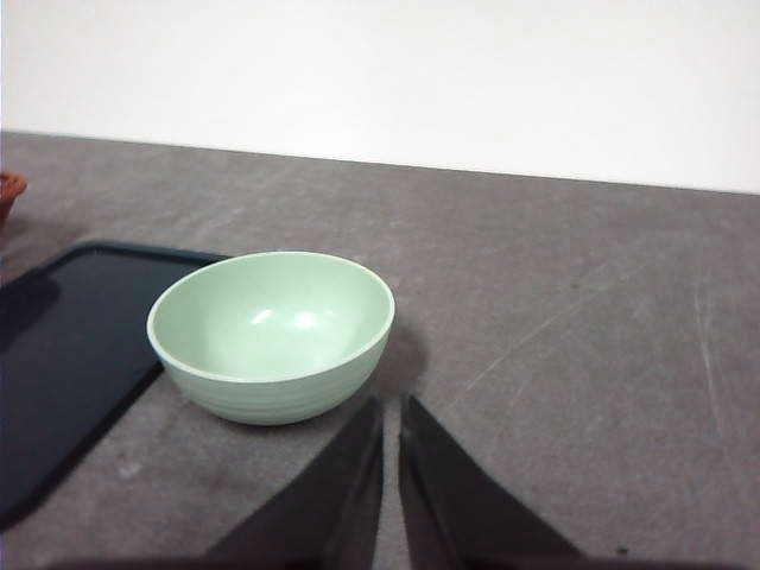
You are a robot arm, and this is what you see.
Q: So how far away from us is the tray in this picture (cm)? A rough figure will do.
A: 35 centimetres
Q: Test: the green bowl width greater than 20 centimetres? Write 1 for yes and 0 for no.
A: 0
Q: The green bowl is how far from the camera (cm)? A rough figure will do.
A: 37 centimetres
